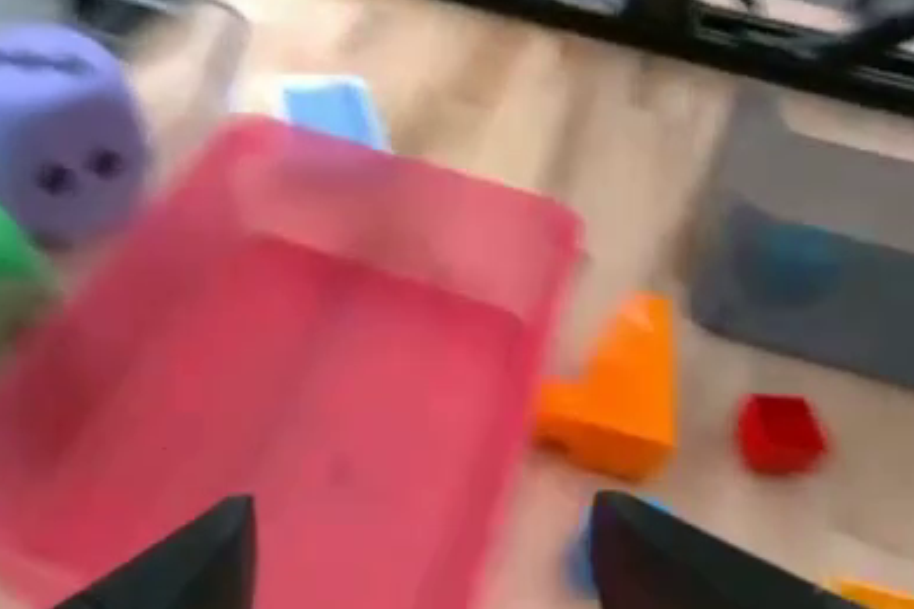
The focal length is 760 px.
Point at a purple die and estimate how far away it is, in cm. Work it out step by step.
Position in the image: (33, 87)
Opposite edges: (11, 27), (84, 234)
Apparent size = sqrt((84 - 11)^2 + (234 - 27)^2) = 219 px
True size ≈ 10.8 cm
Depth = focal length * true size / apparent size = 760 * 10.8 / 219 = 37.5 cm
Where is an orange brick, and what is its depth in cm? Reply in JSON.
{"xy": [605, 415], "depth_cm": 32.8}
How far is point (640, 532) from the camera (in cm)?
9.1
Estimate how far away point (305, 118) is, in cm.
47.5
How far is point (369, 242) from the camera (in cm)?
40.9
